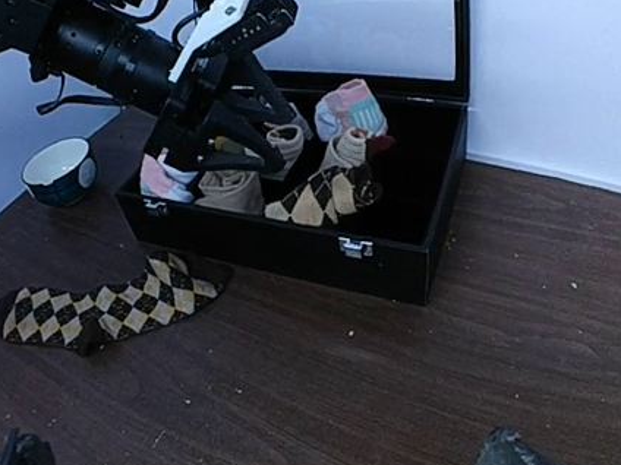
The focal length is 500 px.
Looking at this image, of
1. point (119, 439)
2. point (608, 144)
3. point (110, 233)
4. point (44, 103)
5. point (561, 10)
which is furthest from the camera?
point (44, 103)

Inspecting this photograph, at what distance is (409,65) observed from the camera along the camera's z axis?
1.896 ft

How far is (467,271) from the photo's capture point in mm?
480

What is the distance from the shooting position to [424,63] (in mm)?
567

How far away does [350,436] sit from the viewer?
0.377 meters

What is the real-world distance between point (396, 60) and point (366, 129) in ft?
0.349

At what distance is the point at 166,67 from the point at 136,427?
1.002 ft

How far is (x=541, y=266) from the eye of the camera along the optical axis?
46.9 cm

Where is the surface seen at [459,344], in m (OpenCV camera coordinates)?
(0.133, 0.100, 0.424)

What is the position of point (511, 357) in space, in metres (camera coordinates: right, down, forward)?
(0.178, 0.110, 0.405)

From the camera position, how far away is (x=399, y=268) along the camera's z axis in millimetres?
434

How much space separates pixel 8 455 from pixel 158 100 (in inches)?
11.56

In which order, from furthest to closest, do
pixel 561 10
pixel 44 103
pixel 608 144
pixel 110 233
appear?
pixel 44 103
pixel 110 233
pixel 608 144
pixel 561 10

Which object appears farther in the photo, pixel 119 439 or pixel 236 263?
pixel 236 263

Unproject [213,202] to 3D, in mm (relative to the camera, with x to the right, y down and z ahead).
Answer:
(-100, -31, 503)

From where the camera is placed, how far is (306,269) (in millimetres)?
488

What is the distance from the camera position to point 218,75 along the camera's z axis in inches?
12.74

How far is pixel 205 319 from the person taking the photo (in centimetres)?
48.4

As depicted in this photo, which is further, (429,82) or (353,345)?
(429,82)

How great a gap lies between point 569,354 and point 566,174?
25.7cm

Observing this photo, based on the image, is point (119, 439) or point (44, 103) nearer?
point (119, 439)

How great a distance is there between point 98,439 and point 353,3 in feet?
1.791

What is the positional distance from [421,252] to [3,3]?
0.367m
